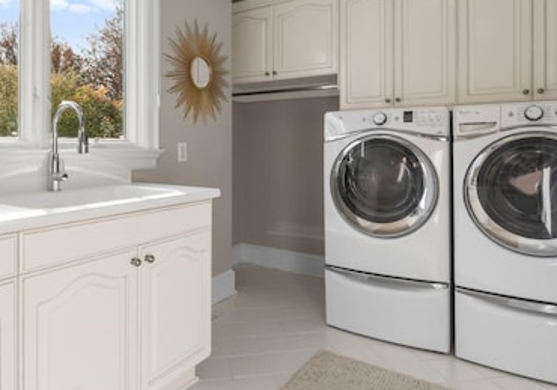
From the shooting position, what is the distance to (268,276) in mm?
3601

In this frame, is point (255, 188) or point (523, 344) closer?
point (523, 344)

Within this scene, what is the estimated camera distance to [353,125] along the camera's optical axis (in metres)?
2.46

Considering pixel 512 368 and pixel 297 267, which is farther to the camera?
pixel 297 267

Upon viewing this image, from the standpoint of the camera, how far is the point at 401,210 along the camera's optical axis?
2.42 meters

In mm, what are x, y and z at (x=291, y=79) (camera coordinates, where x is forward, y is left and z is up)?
(2992, -78, 832)

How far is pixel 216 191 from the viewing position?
192 centimetres

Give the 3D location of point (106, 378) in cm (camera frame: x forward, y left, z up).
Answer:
(144, 59, -61)

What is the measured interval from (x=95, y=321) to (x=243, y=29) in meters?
2.44

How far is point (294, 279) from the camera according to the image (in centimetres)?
356

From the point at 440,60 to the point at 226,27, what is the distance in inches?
55.4

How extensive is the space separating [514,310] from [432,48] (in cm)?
145

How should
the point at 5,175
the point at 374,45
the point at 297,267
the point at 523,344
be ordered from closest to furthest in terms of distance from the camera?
1. the point at 5,175
2. the point at 523,344
3. the point at 374,45
4. the point at 297,267

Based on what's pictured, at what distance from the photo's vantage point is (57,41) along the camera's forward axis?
187cm

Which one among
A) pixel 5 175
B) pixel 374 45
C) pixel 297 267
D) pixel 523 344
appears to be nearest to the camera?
pixel 5 175

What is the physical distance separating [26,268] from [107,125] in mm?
1230

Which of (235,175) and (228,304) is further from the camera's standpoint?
(235,175)

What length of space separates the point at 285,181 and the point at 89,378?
8.41 ft

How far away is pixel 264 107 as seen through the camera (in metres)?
3.74

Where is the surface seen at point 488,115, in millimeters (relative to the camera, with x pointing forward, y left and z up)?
(2177, -994, 398)

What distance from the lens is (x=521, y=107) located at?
2.11 metres

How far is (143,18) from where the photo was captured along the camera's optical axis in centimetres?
225

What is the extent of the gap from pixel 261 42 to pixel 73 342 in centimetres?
243
